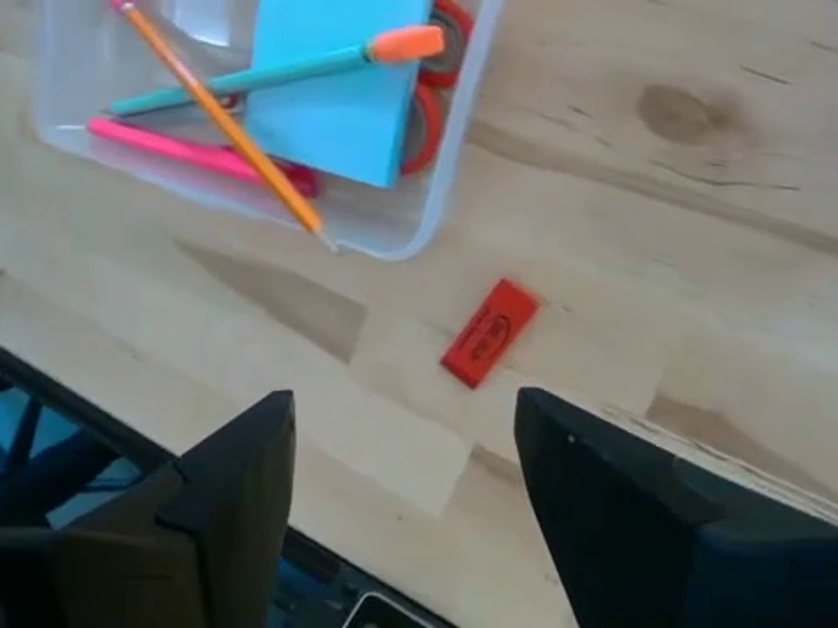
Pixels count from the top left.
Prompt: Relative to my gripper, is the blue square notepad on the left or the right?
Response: left

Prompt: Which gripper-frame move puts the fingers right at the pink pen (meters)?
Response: 0.080m left, 0.032m up, 0.183m forward

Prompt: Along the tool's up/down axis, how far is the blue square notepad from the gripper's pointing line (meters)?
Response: 0.049m up

